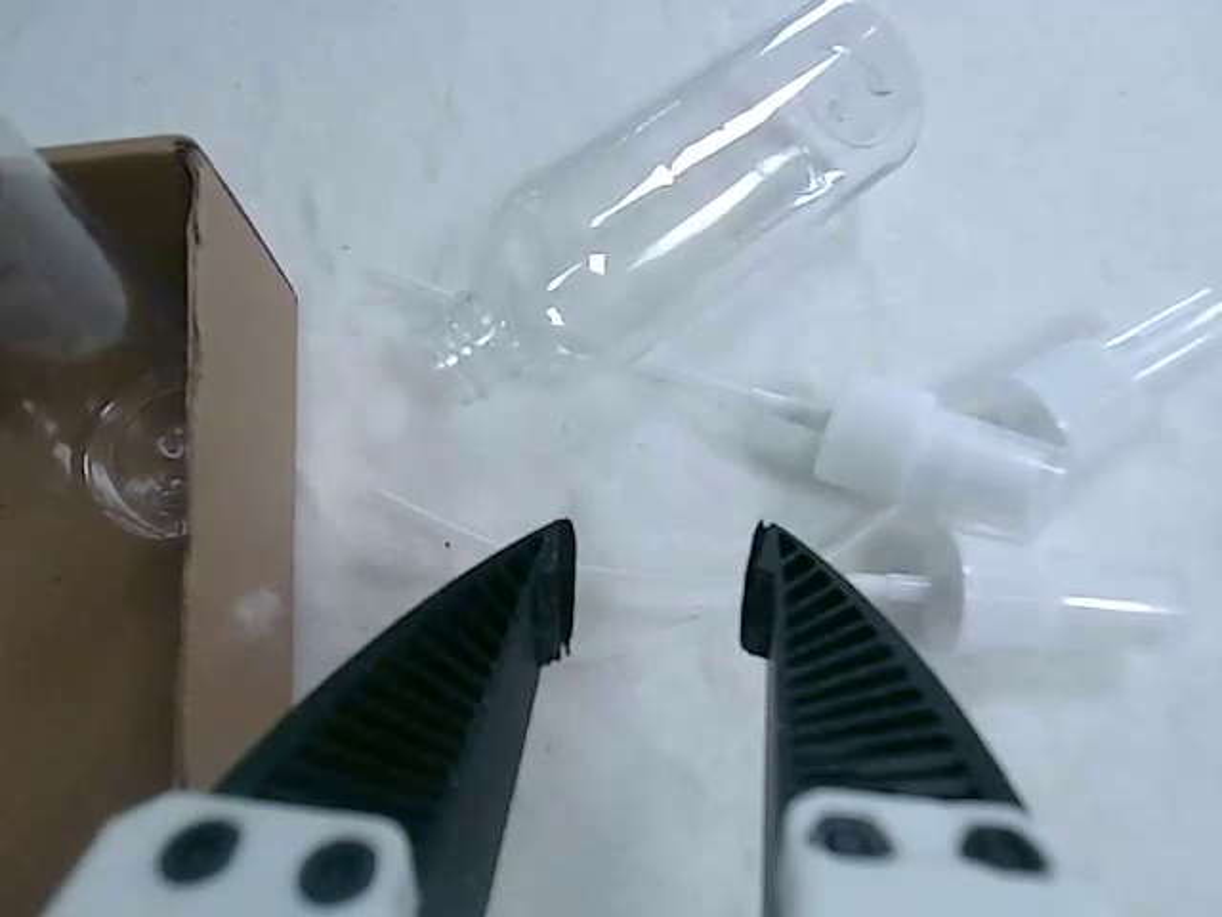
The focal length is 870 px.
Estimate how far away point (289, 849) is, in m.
0.07
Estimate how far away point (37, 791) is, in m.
0.17
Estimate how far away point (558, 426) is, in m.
0.19
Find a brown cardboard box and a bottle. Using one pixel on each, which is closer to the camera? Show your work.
Brown cardboard box: at (146, 650), depth ≈ 17.3 cm
Bottle: at (804, 115), depth ≈ 21.5 cm
Depths: 17.3 < 21.5
Closer to the camera: brown cardboard box
